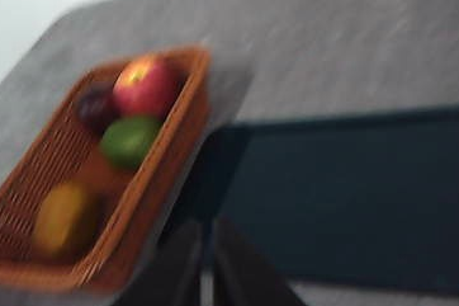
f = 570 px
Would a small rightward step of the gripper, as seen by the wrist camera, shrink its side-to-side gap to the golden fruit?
no
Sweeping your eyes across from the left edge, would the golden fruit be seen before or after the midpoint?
before
